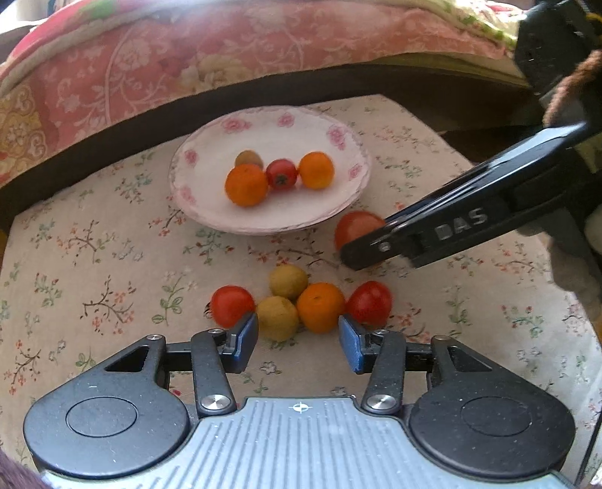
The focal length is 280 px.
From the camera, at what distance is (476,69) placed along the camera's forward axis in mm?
419

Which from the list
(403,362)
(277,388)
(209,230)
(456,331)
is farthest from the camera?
(209,230)

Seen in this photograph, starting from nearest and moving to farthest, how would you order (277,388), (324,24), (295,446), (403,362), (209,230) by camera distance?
(295,446) → (403,362) → (277,388) → (209,230) → (324,24)

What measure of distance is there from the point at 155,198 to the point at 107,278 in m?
0.095

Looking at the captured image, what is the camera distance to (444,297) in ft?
0.651

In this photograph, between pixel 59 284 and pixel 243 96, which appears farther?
pixel 243 96

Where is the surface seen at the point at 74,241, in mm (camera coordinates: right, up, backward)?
(-227, 13, -216)

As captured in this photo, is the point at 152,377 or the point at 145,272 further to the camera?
the point at 145,272

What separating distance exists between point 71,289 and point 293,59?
353mm

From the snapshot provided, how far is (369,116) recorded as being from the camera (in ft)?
1.106

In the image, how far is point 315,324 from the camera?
6.80 inches

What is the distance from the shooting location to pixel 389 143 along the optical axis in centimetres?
30.5

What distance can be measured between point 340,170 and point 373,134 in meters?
0.103

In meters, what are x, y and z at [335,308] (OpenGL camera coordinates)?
(0.021, -0.033, -0.172)

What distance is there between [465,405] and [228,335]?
0.288 feet

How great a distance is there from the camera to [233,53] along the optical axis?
26.2cm

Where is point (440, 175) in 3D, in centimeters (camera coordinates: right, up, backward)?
(15.5, 8.8, -27.7)

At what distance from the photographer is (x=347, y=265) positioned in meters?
0.179

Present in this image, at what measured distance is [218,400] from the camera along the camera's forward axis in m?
0.063

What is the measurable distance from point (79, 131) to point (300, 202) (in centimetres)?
27.5

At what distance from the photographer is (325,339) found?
18.1 centimetres

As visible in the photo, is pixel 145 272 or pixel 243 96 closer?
pixel 145 272

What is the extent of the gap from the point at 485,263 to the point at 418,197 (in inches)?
3.61
